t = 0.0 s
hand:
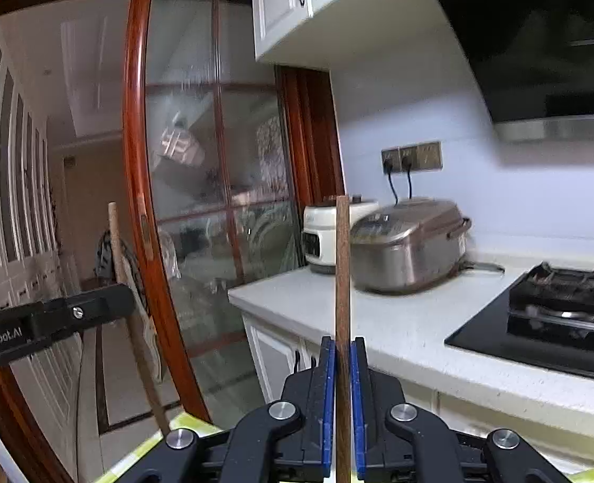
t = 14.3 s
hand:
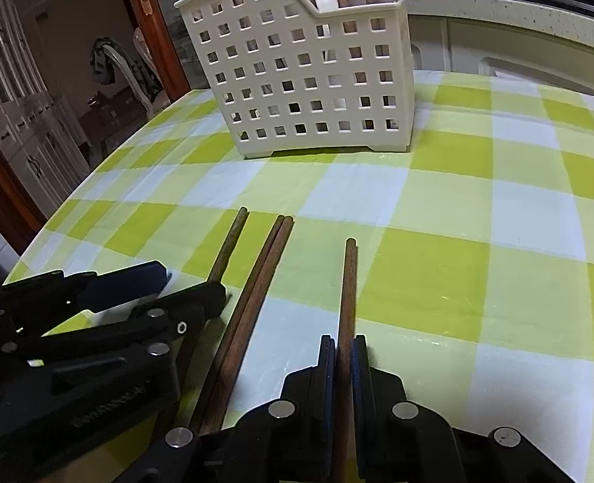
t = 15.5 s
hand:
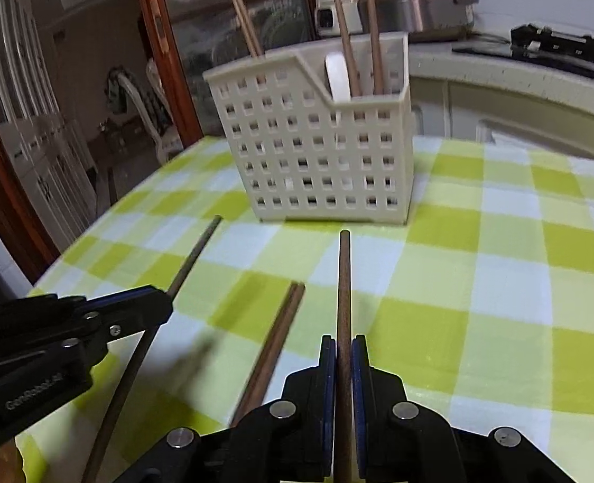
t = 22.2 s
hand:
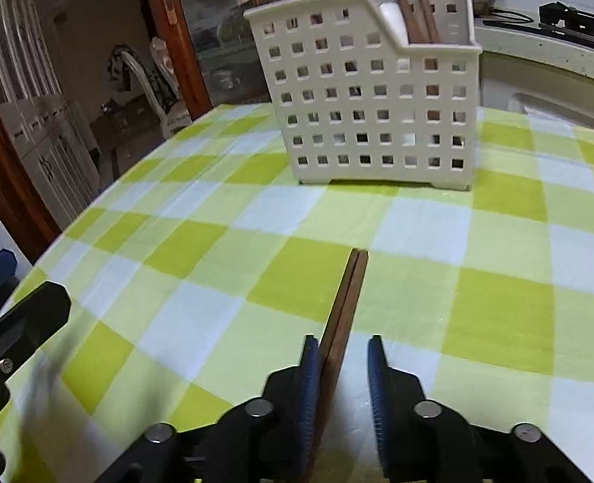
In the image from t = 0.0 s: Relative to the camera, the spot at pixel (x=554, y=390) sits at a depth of 28.5 centimetres.
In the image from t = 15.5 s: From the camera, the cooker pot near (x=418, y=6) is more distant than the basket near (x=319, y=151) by 38.6 centimetres.
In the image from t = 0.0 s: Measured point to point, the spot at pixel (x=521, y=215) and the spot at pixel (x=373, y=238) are 46.2 centimetres apart.
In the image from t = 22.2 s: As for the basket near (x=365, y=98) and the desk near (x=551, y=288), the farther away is the basket.
